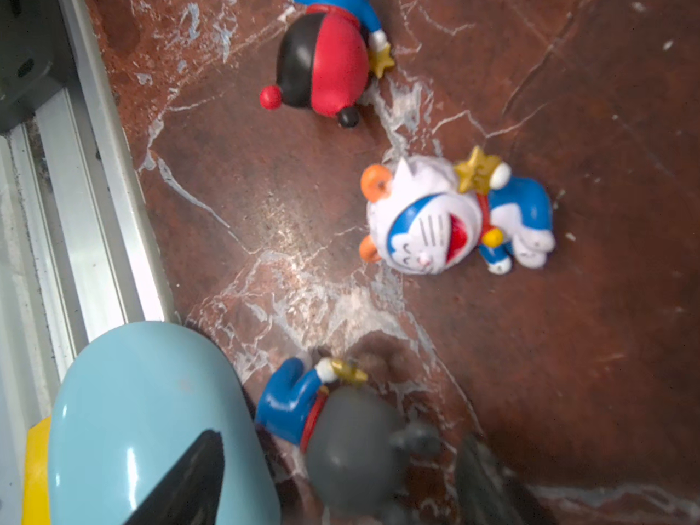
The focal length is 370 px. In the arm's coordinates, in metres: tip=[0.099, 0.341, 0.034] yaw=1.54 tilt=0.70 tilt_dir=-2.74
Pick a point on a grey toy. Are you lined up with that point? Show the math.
Grey toy: at (356, 452)
Where the gripper would land if lowered straight down: (330, 447)
Gap right in the image ≈ 0.007 m
Gap up in the image ≈ -0.001 m
Image right, in the arm's axes = (cos(yaw), sin(yaw)) = (cos(1.54), sin(1.54)) = (0.031, 1.000)
Image up, in the arm's axes = (-sin(yaw), cos(yaw)) = (-1.000, 0.031)
Move = gap right × image right + gap up × image up = 0.007 × (0.031, 1.000) + (-0.001) × (-1.000, 0.031) = (0.001, 0.007) m
Target = tip + move = (0.099, 0.341) + (0.001, 0.007) = (0.100, 0.348) m
Length of the move = √(0.001² + 0.007²) = 0.007 m
Lined up (within 0.02 m)? 0.007 < 0.02, so yes
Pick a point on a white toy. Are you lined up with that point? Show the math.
White toy: at (437, 215)
Where the gripper would land if lowered straight down: (330, 447)
Gap right in the image ≈ 0.029 m
Gap up in the image ≈ 0.053 m
Image right, in the arm's axes = (cos(yaw), sin(yaw)) = (cos(1.54), sin(1.54)) = (0.031, 1.000)
Image up, in the arm's axes = (-sin(yaw), cos(yaw)) = (-1.000, 0.031)
Move = gap right × image right + gap up × image up = 0.029 × (0.031, 1.000) + 0.053 × (-1.000, 0.031) = (-0.052, 0.031) m
Target = tip + move = (0.099, 0.341) + (-0.052, 0.031) = (0.047, 0.372) m
Length of the move = √((-0.052)² + 0.031²) = 0.061 m
Lined up (within 0.02 m)? 0.061 ≥ 0.02, so no
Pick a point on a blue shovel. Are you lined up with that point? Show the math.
Blue shovel: at (152, 429)
Where the gripper would land if lowered straight down: (330, 447)
Gap right in the image ≈ -0.060 m
Gap up in the image ≈ -0.003 m
Image right, in the arm's axes = (cos(yaw), sin(yaw)) = (cos(1.54), sin(1.54)) = (0.031, 1.000)
Image up, in the arm's axes = (-sin(yaw), cos(yaw)) = (-1.000, 0.031)
Move = gap right × image right + gap up × image up = -0.060 × (0.031, 1.000) + (-0.003) × (-1.000, 0.031) = (0.001, -0.060) m
Target = tip + move = (0.099, 0.341) + (0.001, -0.060) = (0.100, 0.281) m
Length of the move = √(0.001² + (-0.060)²) = 0.060 m
Lined up (within 0.02 m)? 0.060 ≥ 0.02, so no
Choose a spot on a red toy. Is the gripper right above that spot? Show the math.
Red toy: at (322, 59)
Where the gripper would land if lowered straight down: (330, 447)
Gap right in the image ≈ 0.000 m
Gap up in the image ≈ 0.098 m
Image right, in the arm's axes = (cos(yaw), sin(yaw)) = (cos(1.54), sin(1.54)) = (0.031, 1.000)
Image up, in the arm's axes = (-sin(yaw), cos(yaw)) = (-1.000, 0.031)
Move = gap right × image right + gap up × image up = 0.000 × (0.031, 1.000) + 0.098 × (-1.000, 0.031) = (-0.098, 0.003) m
Target = tip + move = (0.099, 0.341) + (-0.098, 0.003) = (0.001, 0.344) m
Length of the move = √((-0.098)² + 0.003²) = 0.098 m
Lined up (within 0.02 m)? 0.098 ≥ 0.02, so no
